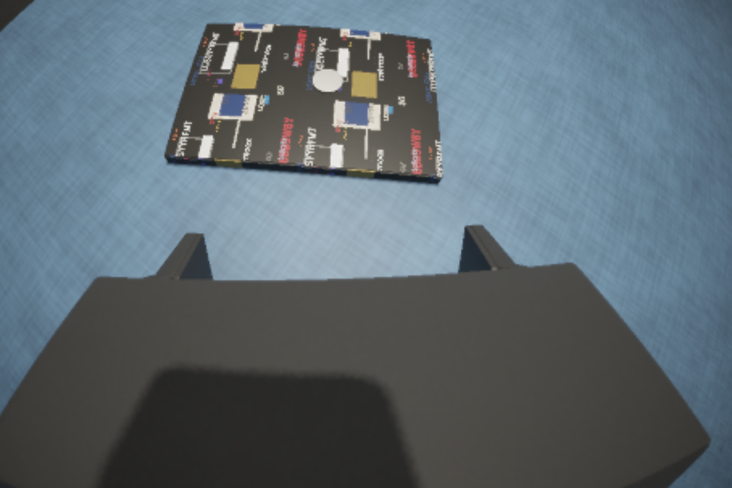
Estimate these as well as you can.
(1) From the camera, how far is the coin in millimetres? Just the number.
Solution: 302
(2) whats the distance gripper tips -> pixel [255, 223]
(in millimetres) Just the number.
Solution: 153
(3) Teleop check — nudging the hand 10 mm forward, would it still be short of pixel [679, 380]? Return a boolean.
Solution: true
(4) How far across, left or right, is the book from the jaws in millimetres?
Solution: left by 23
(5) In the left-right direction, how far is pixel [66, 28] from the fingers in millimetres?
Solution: left by 294
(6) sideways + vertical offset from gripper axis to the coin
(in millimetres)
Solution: left by 2, up by 30
